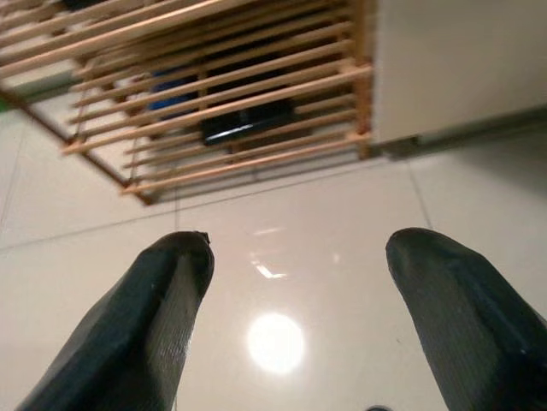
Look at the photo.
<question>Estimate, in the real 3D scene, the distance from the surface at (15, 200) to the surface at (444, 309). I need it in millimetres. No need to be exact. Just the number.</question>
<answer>1213</answer>
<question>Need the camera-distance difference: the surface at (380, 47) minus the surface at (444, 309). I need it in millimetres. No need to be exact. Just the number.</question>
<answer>433</answer>
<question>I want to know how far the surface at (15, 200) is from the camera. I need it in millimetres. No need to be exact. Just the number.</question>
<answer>995</answer>
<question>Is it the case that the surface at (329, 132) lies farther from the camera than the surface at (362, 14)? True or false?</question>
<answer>True</answer>
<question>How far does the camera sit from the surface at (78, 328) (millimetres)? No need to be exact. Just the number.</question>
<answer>60</answer>
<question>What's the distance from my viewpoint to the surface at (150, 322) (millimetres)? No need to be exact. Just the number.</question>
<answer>60</answer>
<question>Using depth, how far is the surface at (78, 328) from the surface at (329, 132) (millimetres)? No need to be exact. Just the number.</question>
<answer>814</answer>
